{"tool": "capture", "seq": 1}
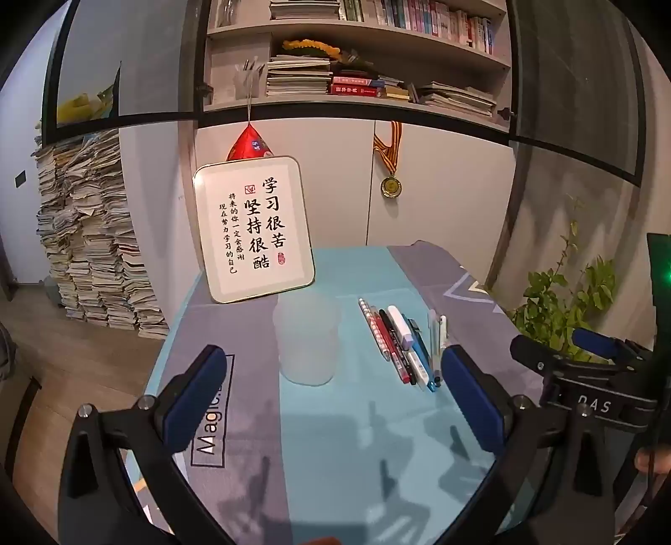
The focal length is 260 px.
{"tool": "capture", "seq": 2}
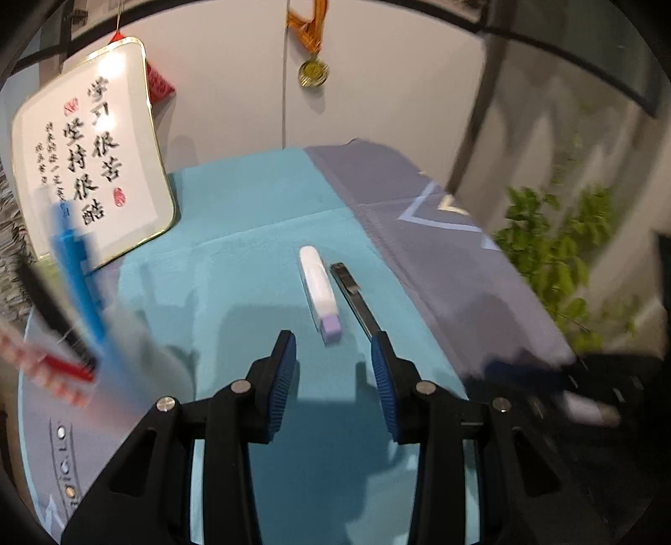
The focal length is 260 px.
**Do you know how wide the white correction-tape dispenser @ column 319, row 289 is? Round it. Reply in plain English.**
The white correction-tape dispenser @ column 319, row 289 has a width of 2 cm.

